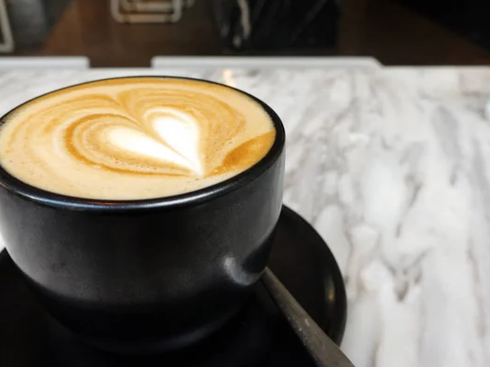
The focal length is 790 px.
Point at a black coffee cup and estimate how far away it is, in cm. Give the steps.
Position in the image: (142, 252)
Opposite edges: (11, 255), (268, 247)
Size in pixels = sqrt((268 - 11)**2 + (255 - 247)**2) = 257 px
Physical size ~ 8.8 cm
Depth = focal length * physical size / size in pixels = 790 * 8.8 / 257 = 27.1 cm
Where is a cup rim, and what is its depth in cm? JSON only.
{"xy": [129, 204], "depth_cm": 25.4}
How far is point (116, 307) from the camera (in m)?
0.274
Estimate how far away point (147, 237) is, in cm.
25.9
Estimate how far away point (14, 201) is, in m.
0.263
